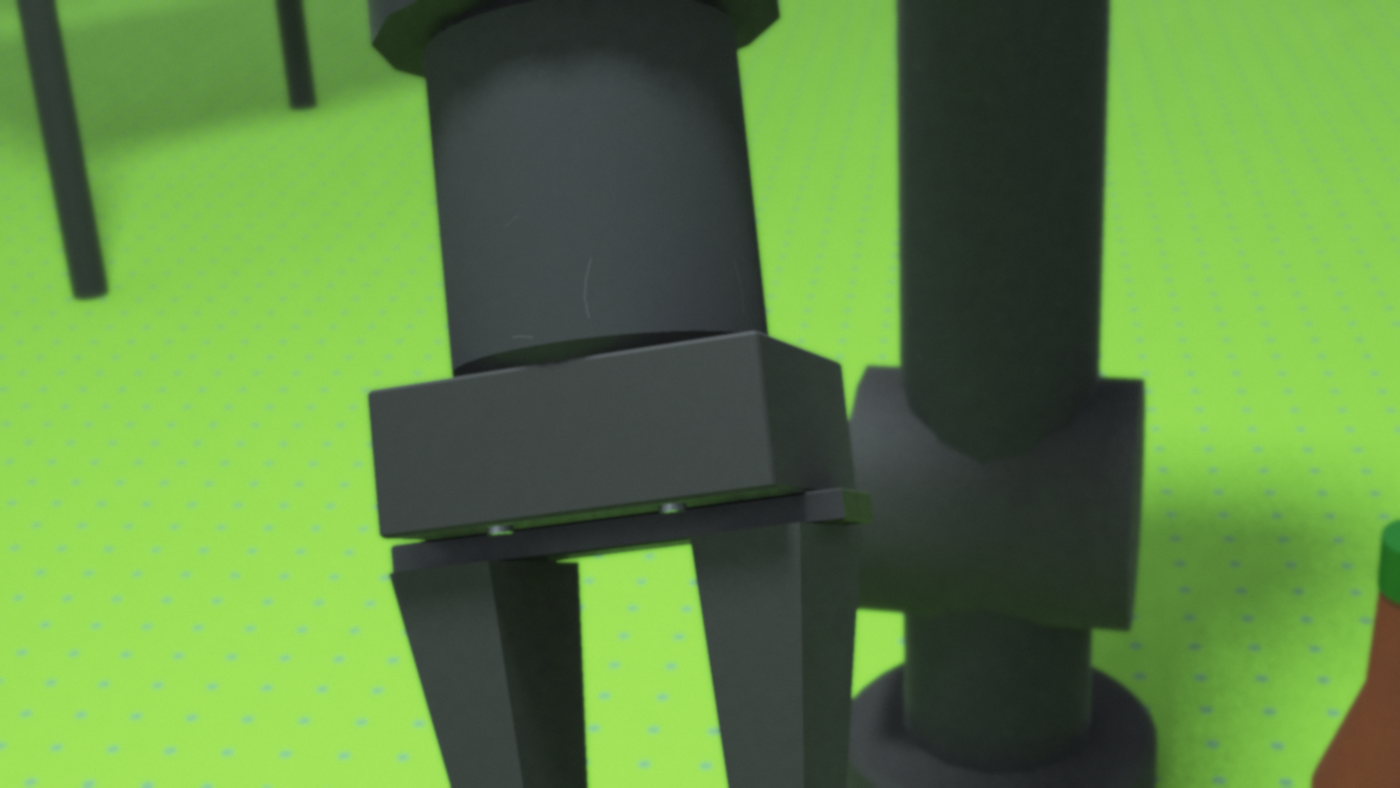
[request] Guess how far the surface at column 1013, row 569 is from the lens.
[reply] 0.796 m
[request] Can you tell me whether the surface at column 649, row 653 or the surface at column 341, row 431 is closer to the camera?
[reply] The surface at column 649, row 653
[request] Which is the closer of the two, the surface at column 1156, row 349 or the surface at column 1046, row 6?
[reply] The surface at column 1046, row 6
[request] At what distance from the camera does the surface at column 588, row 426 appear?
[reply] 0.359 m
